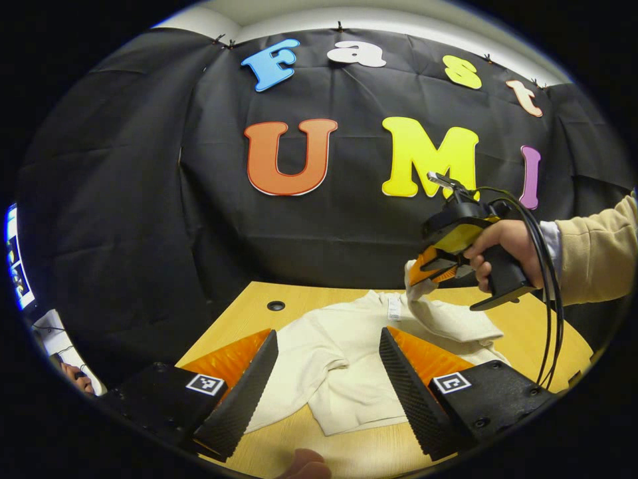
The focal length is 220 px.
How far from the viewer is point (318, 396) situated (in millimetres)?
256

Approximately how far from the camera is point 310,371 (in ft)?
1.002

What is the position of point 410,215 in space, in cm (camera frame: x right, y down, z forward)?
(27.7, -8.3, 60.0)

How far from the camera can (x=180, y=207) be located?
2.156 ft

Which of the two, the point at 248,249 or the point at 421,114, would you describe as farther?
the point at 248,249

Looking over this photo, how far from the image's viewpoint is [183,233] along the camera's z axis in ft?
2.235

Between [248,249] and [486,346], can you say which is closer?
[486,346]

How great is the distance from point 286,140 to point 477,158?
64.0 cm

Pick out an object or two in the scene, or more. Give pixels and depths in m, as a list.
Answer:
- cream garment [347, 358]: 0.347 m
- wooden table [240, 313]: 0.538 m

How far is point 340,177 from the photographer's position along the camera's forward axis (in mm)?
617

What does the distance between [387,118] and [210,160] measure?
61.0 centimetres

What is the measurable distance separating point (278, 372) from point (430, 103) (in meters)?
0.941

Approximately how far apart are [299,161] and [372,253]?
1.318 ft

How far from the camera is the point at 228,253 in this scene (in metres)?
0.758

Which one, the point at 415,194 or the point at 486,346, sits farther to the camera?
the point at 415,194

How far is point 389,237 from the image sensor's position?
629 mm

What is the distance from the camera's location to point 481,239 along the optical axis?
18.7 centimetres

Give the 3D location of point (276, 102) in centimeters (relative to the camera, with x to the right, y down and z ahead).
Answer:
(-15.6, -54.2, 58.8)
